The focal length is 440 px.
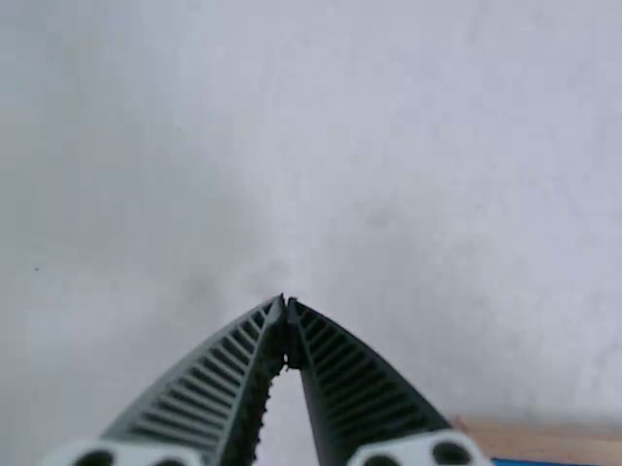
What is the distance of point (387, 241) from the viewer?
0.145 meters

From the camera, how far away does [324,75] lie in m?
0.141

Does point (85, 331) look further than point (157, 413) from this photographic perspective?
Yes

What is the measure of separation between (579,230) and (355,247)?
0.075 metres

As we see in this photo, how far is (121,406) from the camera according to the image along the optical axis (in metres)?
0.145

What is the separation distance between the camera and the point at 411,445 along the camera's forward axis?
0.075m

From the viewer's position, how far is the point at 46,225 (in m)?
0.140

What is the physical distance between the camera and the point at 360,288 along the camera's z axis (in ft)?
0.476

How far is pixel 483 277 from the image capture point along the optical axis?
146 mm

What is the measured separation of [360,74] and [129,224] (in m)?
0.089

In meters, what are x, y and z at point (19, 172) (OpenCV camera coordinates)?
(-0.092, -0.020, 0.139)

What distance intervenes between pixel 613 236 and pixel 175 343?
150mm

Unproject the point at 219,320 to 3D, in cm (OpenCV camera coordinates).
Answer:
(-3.0, 2.8, 14.4)

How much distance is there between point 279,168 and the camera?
0.142m

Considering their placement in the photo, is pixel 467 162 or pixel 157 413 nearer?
pixel 157 413

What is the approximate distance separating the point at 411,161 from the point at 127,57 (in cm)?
9.6
